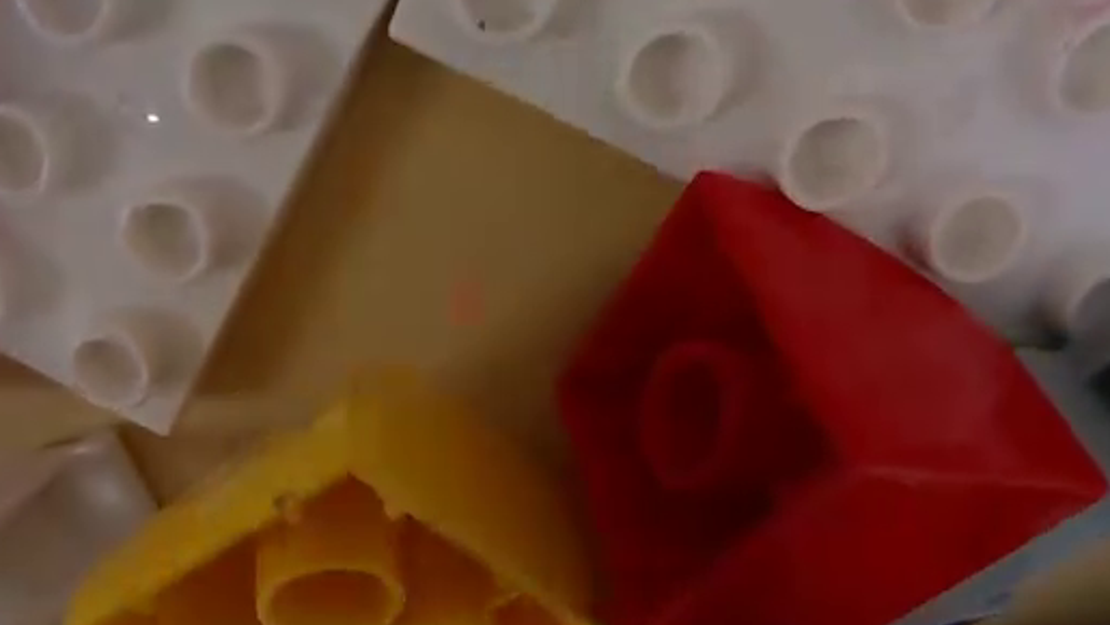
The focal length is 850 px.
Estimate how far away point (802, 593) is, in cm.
7.4
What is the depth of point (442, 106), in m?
0.09
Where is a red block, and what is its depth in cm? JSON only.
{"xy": [807, 516], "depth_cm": 6.4}
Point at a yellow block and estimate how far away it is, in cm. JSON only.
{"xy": [376, 585], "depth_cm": 7.5}
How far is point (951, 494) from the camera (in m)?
0.06
